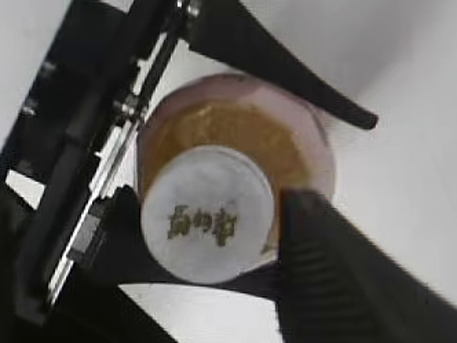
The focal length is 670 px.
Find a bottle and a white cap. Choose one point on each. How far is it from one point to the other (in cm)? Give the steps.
Bottle: at (218, 232), depth ≈ 15.2 cm
White cap: at (208, 204), depth ≈ 15.3 cm
Offset across the image ≈ 0.6 cm
Depth offset = 15.3 - 15.2 = 0.1 cm
Distance = √(offset across the image² + depth offset²) = √(0.6² + 0.1²) = 0.6 cm
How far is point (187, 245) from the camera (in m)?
0.153
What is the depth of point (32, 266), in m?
0.228
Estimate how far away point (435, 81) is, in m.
0.347
